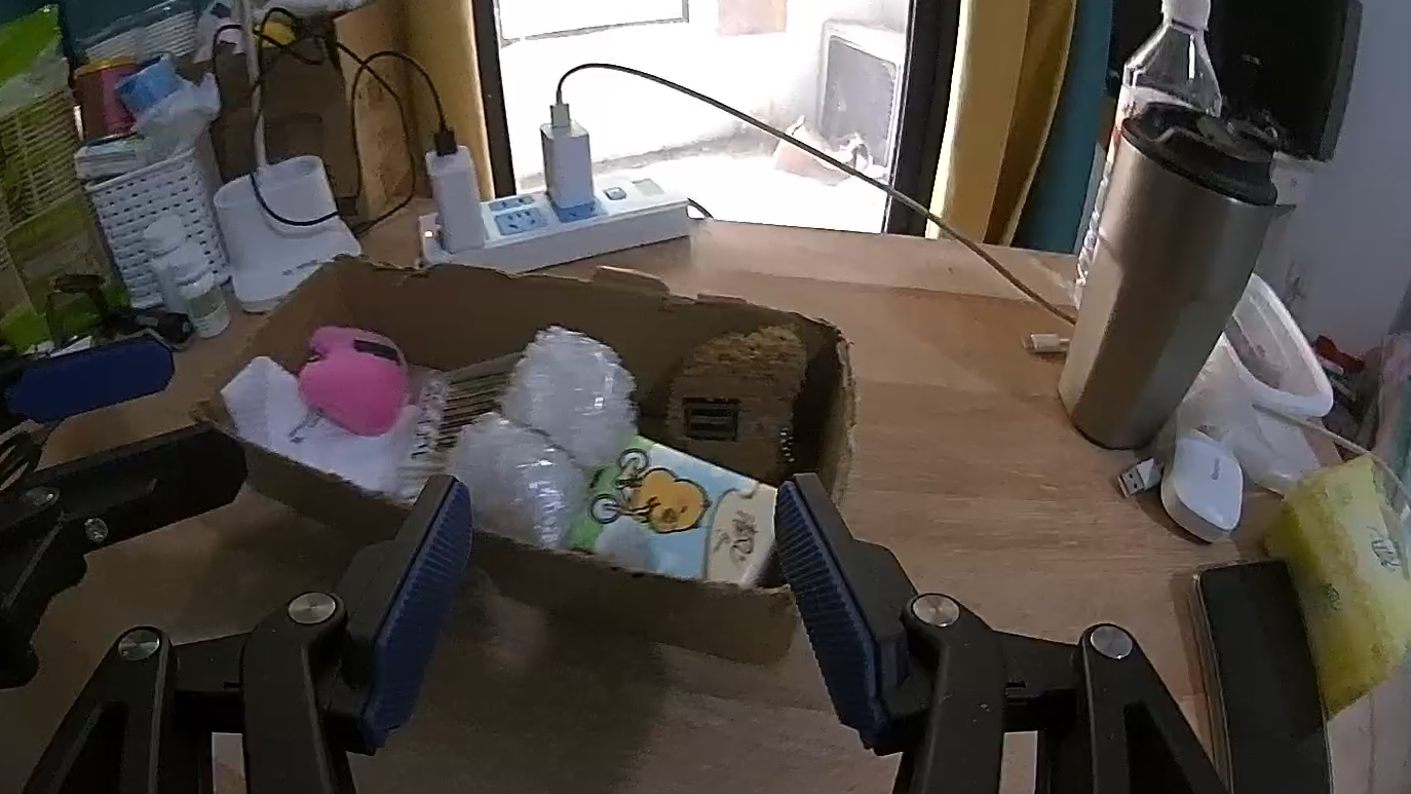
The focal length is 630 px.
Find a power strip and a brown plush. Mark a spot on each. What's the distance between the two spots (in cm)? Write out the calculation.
Power strip: at (526, 233), depth ≈ 42.3 cm
Brown plush: at (736, 385), depth ≈ 24.7 cm
Difference across the image ≈ 13.9 cm
Depth difference = 42.3 − 24.7 = 17.6 cm
Distance = √(difference across the image² + depth difference²) = √(13.9² + 17.6²) = 22.4 cm
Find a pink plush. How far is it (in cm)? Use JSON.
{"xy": [354, 376], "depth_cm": 27.9}
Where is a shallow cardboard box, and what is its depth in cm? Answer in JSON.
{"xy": [452, 316], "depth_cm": 31.6}
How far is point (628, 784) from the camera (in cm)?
17.0
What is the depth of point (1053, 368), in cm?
31.4
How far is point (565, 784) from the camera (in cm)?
17.0
